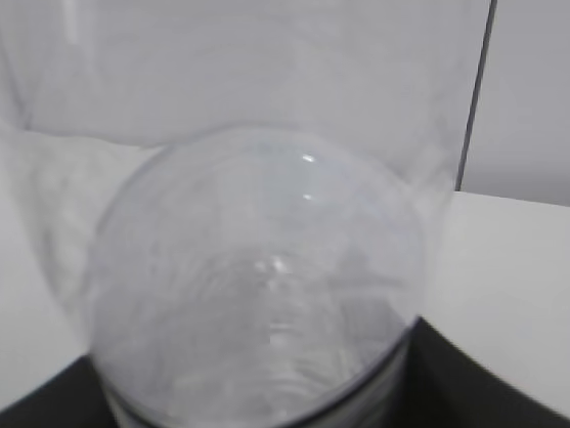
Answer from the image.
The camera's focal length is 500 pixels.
| pixel (349, 105) distance from lens | 360 millimetres |
| measured depth of pixel (550, 145) | 348 millimetres |
| pixel (424, 159) depth estimate | 371 millimetres |
